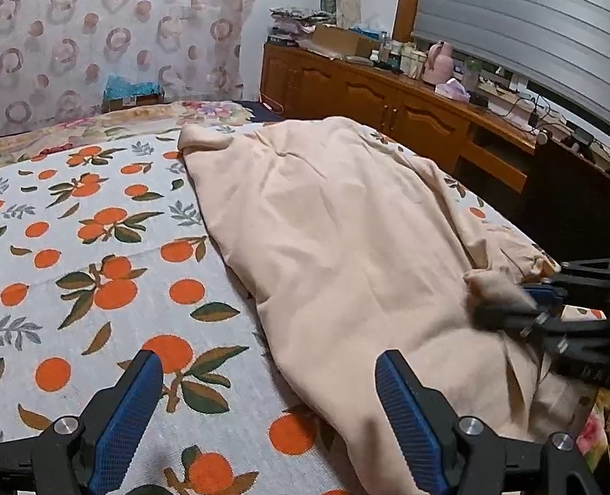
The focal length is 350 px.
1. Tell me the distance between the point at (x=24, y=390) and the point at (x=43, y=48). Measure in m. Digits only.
1.96
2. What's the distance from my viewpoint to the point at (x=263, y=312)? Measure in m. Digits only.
0.18
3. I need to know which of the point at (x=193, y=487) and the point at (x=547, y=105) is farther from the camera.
point at (x=547, y=105)
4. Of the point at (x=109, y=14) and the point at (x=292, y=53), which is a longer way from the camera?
point at (x=292, y=53)
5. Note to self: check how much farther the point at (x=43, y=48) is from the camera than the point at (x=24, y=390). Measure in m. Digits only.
1.09
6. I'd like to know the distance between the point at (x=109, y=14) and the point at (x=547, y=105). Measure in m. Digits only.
2.19
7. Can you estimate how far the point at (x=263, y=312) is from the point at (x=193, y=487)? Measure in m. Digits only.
0.09
